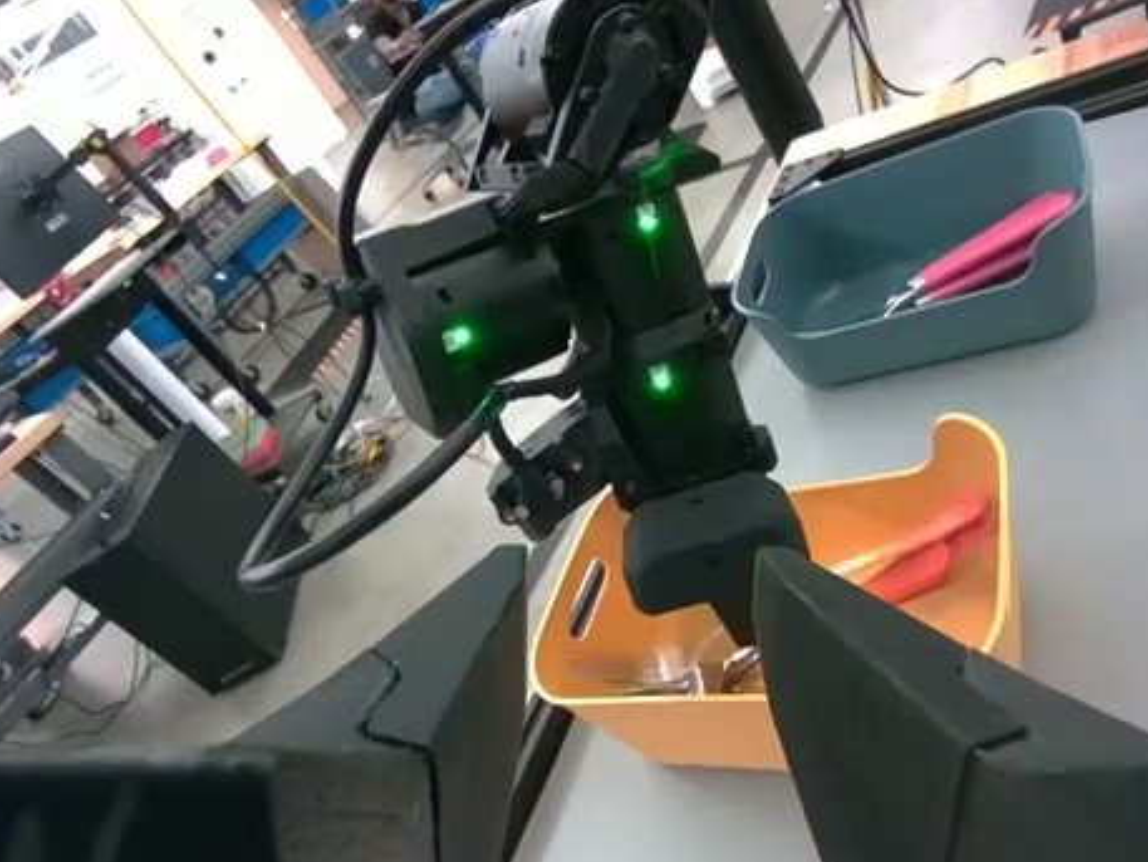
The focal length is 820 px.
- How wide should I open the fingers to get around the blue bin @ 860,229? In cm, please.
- 20.3 cm
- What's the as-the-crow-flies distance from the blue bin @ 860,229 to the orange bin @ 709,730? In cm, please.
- 39.7 cm
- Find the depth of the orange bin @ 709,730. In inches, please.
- 12.7 in
